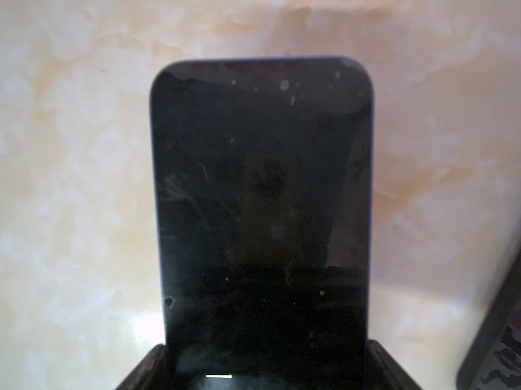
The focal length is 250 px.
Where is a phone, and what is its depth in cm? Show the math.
Pixel: (263, 126)
Opposite edges: (160, 253), (369, 251)
Apparent size = √((369 - 160)² + (253 - 251)²) = 209 px
Actual size ≈ 6.9 cm
Distance = focal length × actual size / apparent size = 250 × 6.9 / 209 = 8.3 cm
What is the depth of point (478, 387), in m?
0.117
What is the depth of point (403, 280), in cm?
12.4
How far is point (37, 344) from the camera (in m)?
0.168
